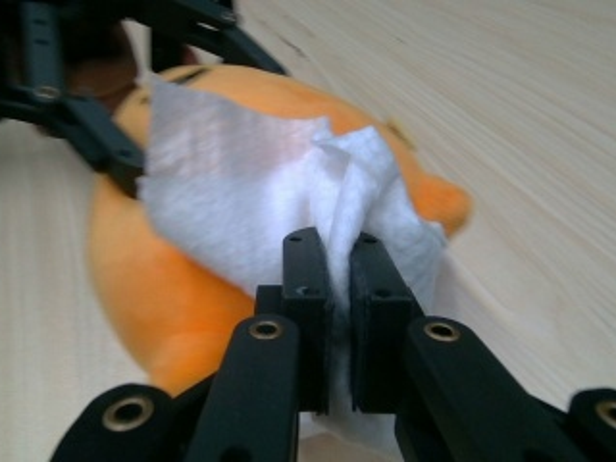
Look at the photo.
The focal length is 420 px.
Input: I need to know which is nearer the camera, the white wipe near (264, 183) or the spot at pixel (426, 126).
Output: The white wipe near (264, 183)
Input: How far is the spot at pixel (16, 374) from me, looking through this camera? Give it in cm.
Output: Approx. 17.7 centimetres
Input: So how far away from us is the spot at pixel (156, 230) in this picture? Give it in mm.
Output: Approx. 111 millimetres
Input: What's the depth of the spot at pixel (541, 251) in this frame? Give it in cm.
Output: Approx. 20.7 centimetres
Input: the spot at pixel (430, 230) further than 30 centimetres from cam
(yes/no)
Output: No
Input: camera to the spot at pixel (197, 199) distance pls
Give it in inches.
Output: Approx. 4.5 inches
